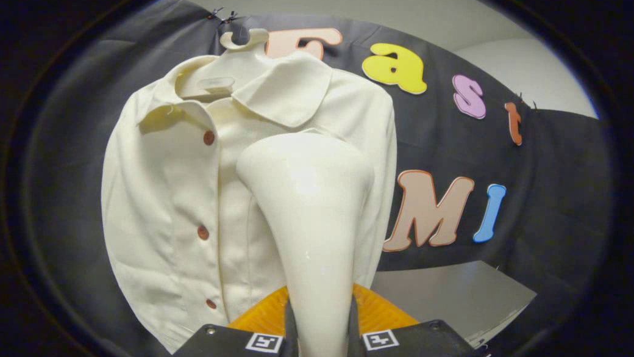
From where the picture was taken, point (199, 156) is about 6.2 inches away.
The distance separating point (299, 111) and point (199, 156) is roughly 4.1 inches.
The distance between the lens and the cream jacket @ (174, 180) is 6.2 inches.
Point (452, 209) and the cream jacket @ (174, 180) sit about 29.3 inches from each other.
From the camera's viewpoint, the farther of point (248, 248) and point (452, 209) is point (452, 209).
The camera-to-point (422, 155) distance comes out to 21.5 inches.
